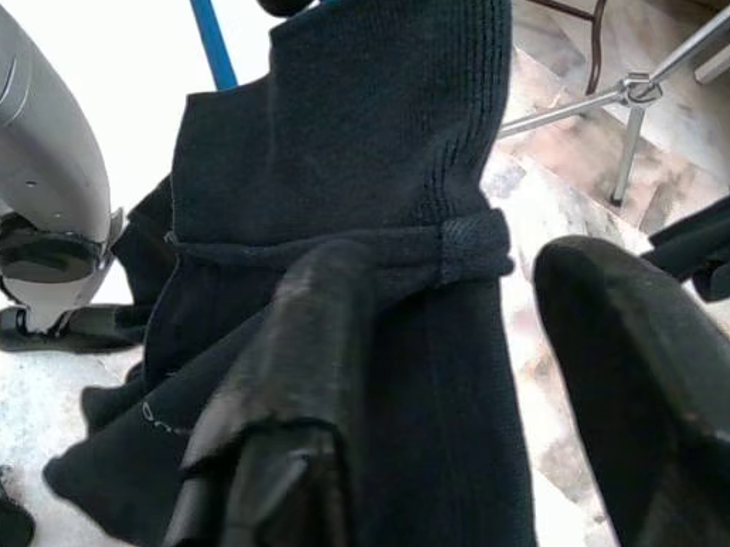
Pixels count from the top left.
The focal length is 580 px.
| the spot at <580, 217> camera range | 1200 millimetres |
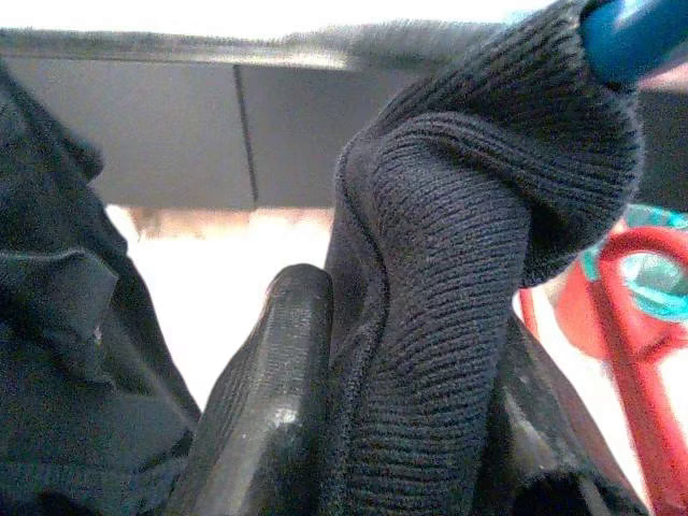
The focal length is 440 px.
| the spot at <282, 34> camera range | 88 millimetres |
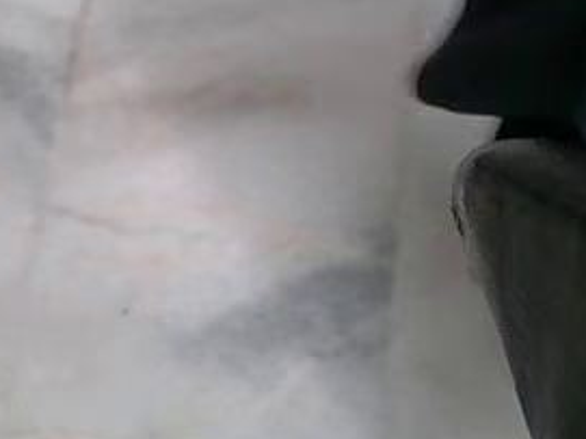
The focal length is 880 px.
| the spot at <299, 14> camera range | 840 millimetres |
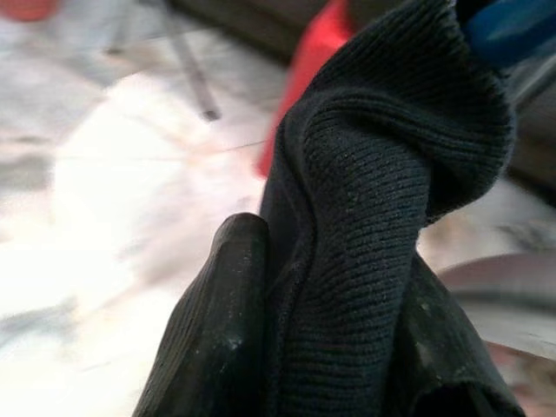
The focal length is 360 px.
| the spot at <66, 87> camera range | 985 millimetres |
